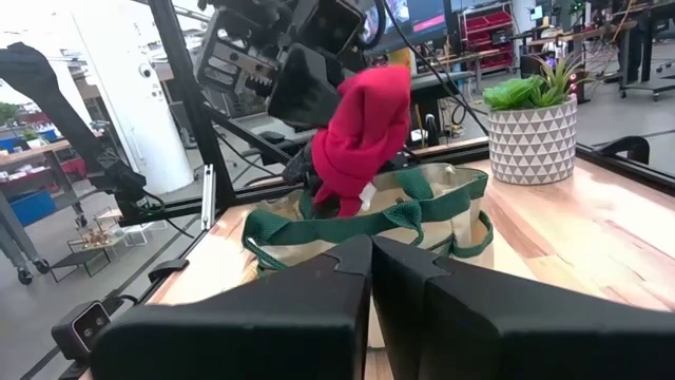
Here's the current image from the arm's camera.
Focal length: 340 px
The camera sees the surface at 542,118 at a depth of 0.518 meters.
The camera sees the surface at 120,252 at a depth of 3.120 meters.
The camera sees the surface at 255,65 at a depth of 0.258 meters.
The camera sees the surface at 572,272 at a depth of 0.351 meters.
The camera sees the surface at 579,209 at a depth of 0.463 meters.
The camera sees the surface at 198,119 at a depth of 0.730 meters.
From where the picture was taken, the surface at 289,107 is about 0.270 meters away.
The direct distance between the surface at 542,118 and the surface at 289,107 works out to 0.431 meters.
